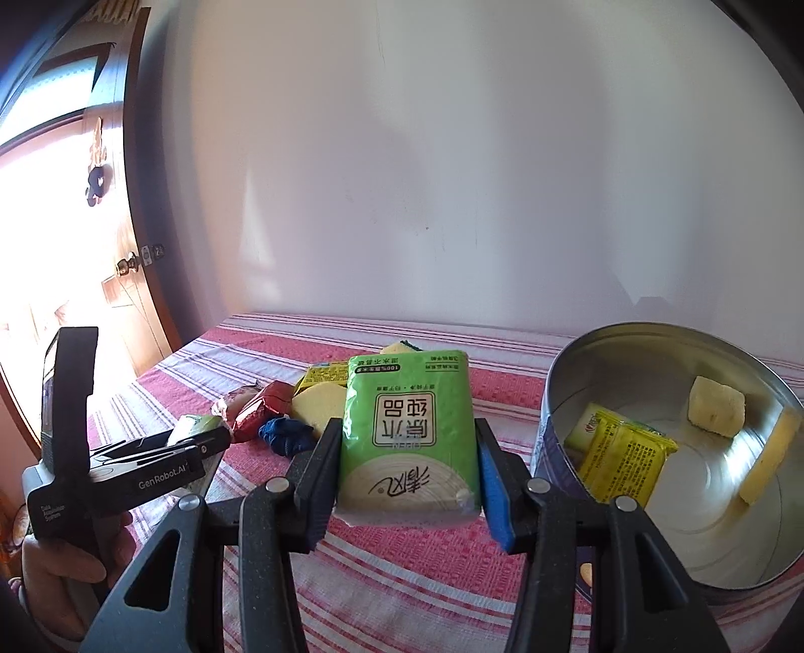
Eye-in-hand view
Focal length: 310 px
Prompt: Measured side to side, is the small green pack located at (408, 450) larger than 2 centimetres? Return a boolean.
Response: true

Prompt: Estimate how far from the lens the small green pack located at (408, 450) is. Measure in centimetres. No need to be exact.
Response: 9 centimetres

